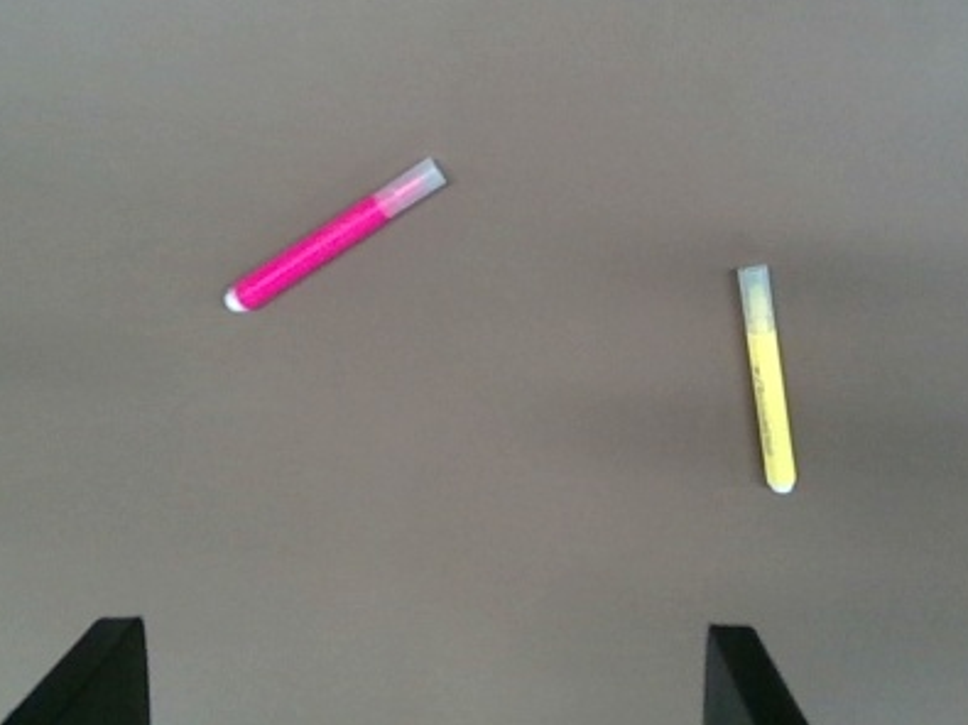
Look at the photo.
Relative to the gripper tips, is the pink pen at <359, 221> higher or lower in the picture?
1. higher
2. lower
1
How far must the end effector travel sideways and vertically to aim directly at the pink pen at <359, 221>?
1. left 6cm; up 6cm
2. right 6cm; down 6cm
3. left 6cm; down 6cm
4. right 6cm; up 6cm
1
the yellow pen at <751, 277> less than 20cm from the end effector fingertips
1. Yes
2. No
2
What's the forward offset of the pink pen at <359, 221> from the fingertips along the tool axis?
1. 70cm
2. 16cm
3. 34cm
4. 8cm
3
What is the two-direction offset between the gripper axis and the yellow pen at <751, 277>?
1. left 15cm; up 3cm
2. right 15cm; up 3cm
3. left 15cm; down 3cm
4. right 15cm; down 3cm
2
